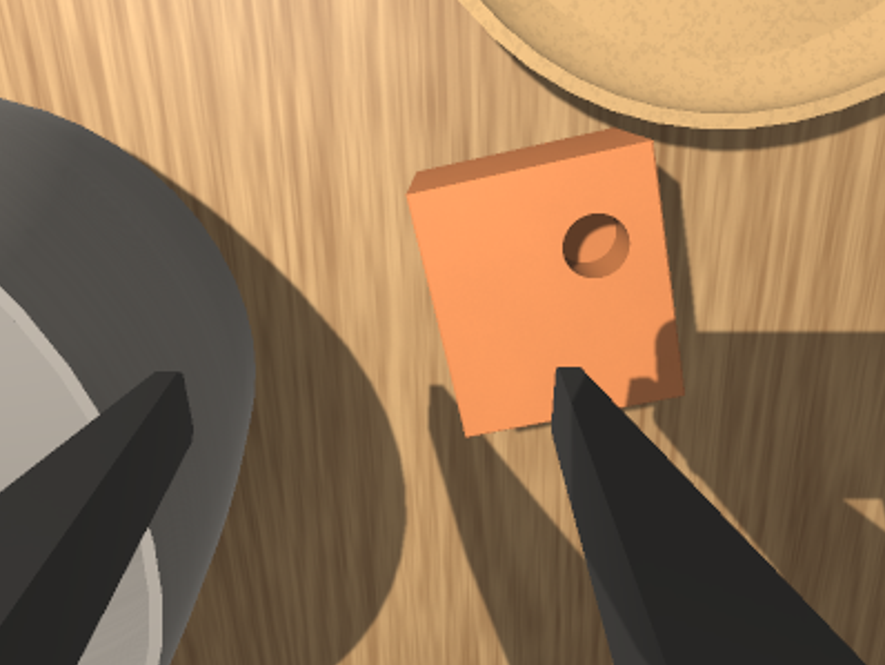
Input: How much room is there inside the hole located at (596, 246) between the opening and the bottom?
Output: 0.6 in
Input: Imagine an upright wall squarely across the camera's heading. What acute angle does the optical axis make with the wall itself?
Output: 22°
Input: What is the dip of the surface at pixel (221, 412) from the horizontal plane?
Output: 84°
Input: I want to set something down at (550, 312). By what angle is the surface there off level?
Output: 0°
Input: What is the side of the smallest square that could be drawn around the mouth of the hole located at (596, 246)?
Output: 0.6 in
